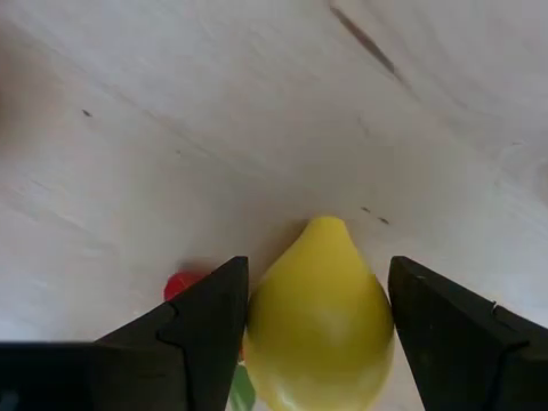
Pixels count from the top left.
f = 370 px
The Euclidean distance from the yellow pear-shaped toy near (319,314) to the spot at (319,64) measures 6.7 cm.
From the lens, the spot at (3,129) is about 11.3 cm away.
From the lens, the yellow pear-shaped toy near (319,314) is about 9.3 cm away.
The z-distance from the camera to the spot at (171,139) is 11.2 cm.
